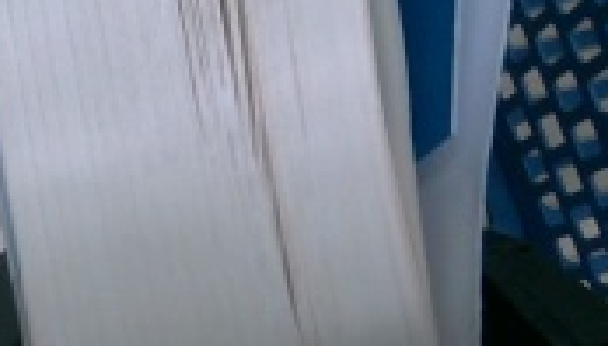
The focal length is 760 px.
### Say the depth of the thick book @ [221, 218].
0.085 m

### please estimate depth for pixel [337, 15]
0.091 m

### Which is the more faraway one, pixel [138, 131] or pixel [497, 183]?
Pixel [497, 183]

### Would you say pixel [47, 89] sits under 0.16 m away from the camera? True or false?
True

### Could you estimate how far pixel [295, 61] is from the camera?
0.089 m

